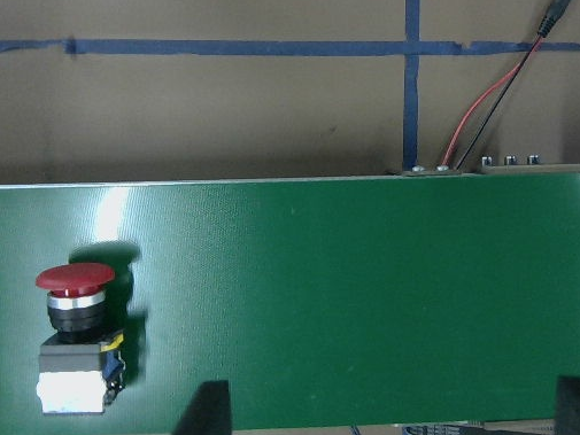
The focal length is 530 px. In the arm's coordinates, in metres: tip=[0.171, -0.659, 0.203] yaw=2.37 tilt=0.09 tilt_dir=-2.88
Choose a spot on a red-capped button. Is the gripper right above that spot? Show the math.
Red-capped button: at (74, 279)
Spot straight below the gripper: (361, 291)
Offset right in the picture ≈ -0.158 m
Offset up in the picture ≈ 0.015 m
Picture right, in the arm's axes = (cos(yaw), sin(yaw)) = (cos(2.37), sin(2.37)) = (-0.717, 0.697)
Picture up, in the arm's axes = (-sin(yaw), cos(yaw)) = (-0.697, -0.717)
Move = offset right × picture right + offset up × picture up = -0.158 × (-0.717, 0.697) + 0.015 × (-0.697, -0.717) = (0.103, -0.121) m
New position = tip + move = (0.171, -0.659) + (0.103, -0.121) = (0.274, -0.780) m
Length of the move = √(0.103² + (-0.121)²) = 0.159 m
Lined up (within 0.02 m)? 0.159 ≥ 0.02, so no
